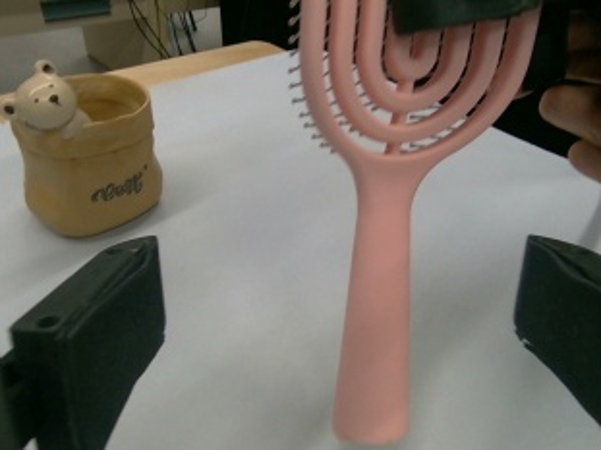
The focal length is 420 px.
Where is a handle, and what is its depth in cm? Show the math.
Position in the image: (372, 406)
Edges: (347, 311), (409, 313)
Size in the image = sqrt((409 - 347)**2 + (313 - 311)**2) = 62 px
True size ~ 2.1 cm
Depth = focal length * true size / size in the image = 420 * 2.1 / 62 = 14.2 cm
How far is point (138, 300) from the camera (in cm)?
8.3
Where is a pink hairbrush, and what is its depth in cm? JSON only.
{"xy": [408, 91], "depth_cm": 12.3}
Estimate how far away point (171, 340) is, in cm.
22.2
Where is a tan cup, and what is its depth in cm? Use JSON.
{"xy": [93, 174], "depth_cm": 24.0}
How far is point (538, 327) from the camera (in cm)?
8.7
